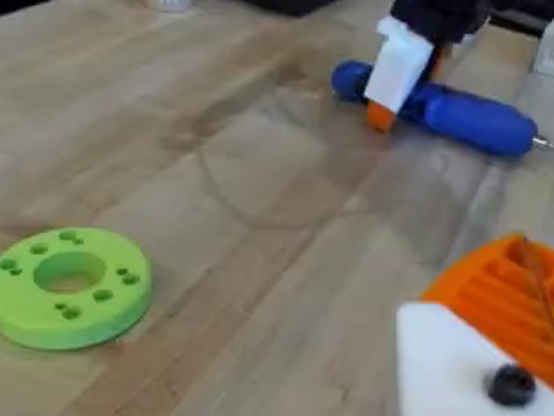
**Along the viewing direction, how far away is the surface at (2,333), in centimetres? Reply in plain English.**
That's 37.1 centimeters.

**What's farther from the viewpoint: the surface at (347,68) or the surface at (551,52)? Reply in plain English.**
My answer is the surface at (551,52).

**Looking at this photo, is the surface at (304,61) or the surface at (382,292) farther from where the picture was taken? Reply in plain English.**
the surface at (304,61)

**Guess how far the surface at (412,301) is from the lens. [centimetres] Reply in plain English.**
Roughly 41.7 centimeters from the viewpoint.

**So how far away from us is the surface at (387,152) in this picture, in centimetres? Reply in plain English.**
It's roughly 57.9 centimeters from the lens.

